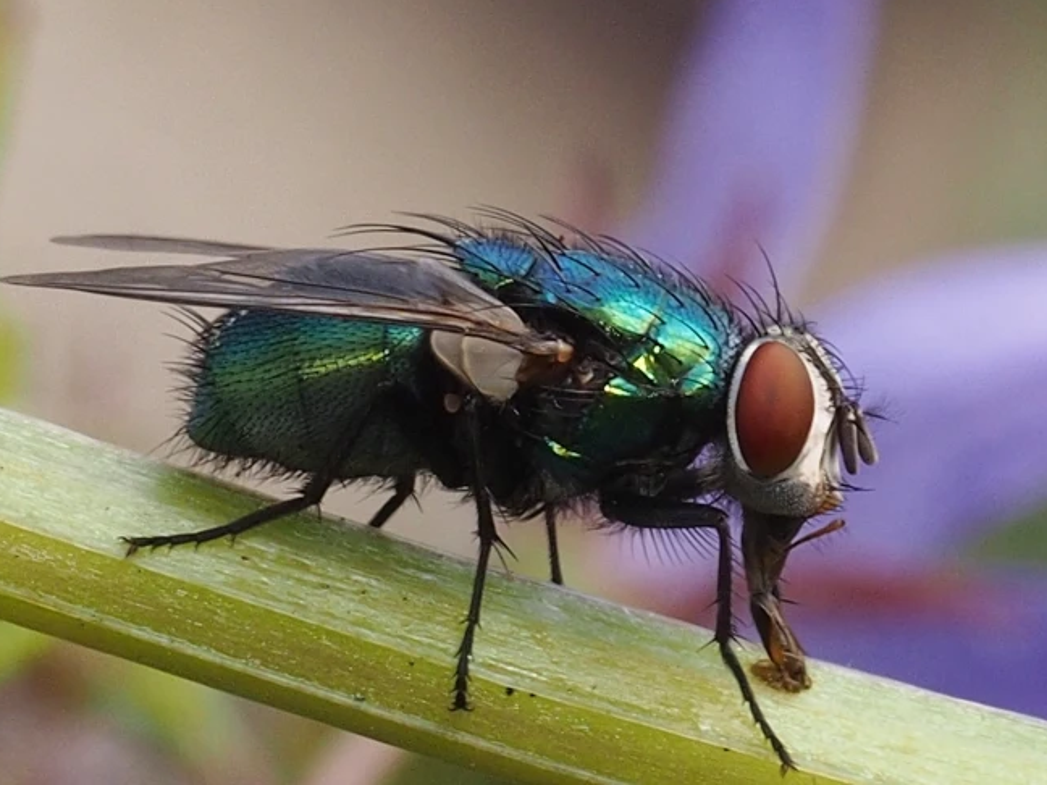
Q: Give the 3D distance separating pixel column 522, row 436 and pixel column 639, row 372.
A: 0.2 centimeters.
Q: For the log: distance between pixel column 293, row 593 and pixel column 698, row 370?
A: 0.7 centimeters.
Q: How far is the fly located at column 514, row 393 from where the picture was taken?
A: 2.6 centimeters.
Q: So how far away from us is pixel column 293, row 593 in this picture?
A: 2.2 centimeters.
Q: Estimate how far from the lens pixel column 698, row 370 is.
A: 2.6 centimeters.
Q: How far back from the lens is pixel column 639, row 372?
A: 2.7 centimeters.
Q: Quick one: depth of pixel column 522, row 436?
A: 2.7 centimeters.
